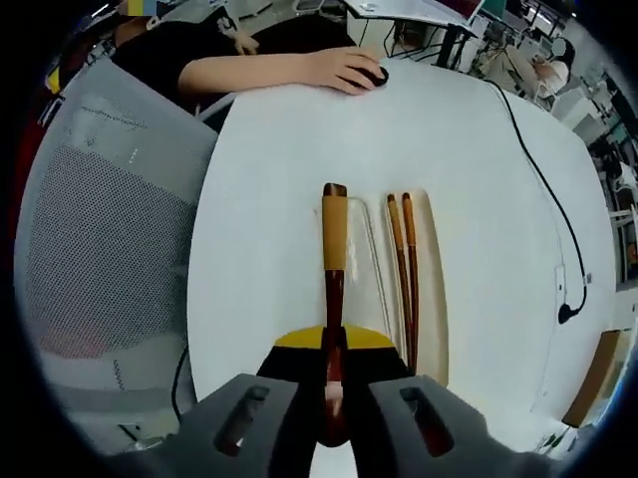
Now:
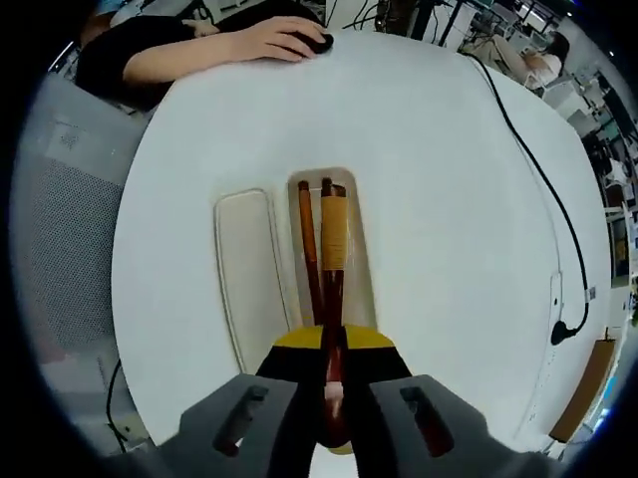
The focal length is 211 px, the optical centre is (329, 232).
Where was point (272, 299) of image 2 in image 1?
[368, 280]
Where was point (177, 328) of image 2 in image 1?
[277, 313]
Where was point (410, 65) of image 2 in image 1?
[444, 96]
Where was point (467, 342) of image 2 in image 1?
[495, 311]
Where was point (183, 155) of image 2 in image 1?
[272, 167]
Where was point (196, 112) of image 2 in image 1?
[274, 128]
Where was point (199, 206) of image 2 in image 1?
[299, 210]
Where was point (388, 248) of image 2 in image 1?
[443, 242]
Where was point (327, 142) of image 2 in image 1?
[396, 166]
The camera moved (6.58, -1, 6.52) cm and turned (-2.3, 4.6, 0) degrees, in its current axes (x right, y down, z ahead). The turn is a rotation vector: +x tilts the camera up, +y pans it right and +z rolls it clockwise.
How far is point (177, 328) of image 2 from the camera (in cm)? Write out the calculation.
Same point in image 1: (277, 313)
Lens distortion: too large to triangulate
Estimated depth ≈ 14.0 cm
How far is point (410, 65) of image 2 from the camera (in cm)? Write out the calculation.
Same point in image 1: (444, 96)
Lens distortion: too large to triangulate
Estimated depth ≈ 22.3 cm
